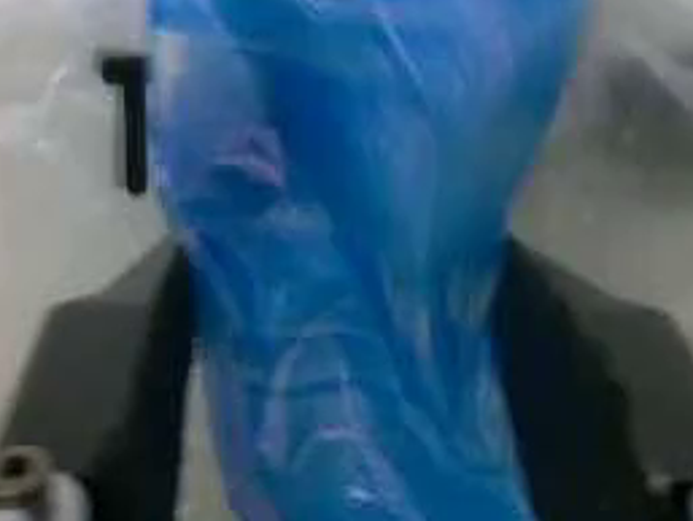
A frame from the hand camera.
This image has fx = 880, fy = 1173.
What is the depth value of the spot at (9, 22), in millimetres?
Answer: ~226 mm
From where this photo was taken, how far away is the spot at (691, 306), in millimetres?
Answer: ~309 mm
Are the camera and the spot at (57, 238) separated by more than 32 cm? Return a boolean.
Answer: false
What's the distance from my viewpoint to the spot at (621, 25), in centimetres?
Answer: ~28 cm
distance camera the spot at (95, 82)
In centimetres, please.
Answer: ~24 cm
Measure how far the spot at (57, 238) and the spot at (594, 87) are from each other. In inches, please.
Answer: ~7 in
